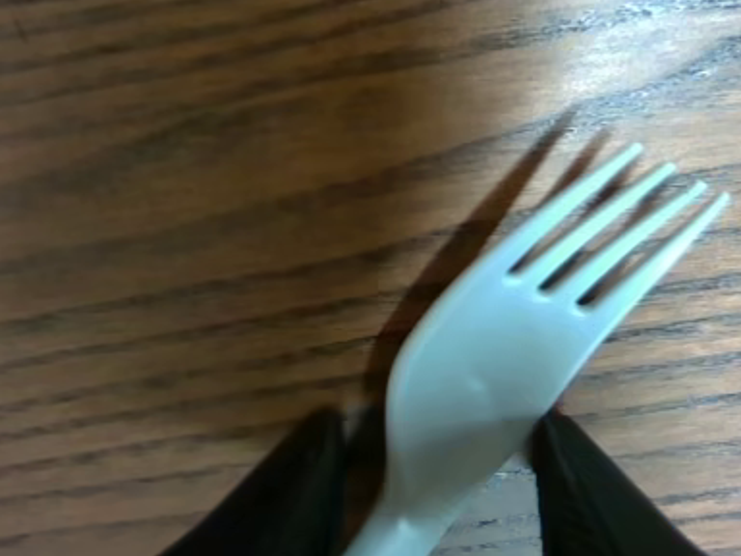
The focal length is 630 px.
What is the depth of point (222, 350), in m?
0.094
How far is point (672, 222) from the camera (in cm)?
8.8
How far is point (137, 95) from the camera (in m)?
0.084
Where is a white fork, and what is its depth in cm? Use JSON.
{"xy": [506, 336], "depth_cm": 8.8}
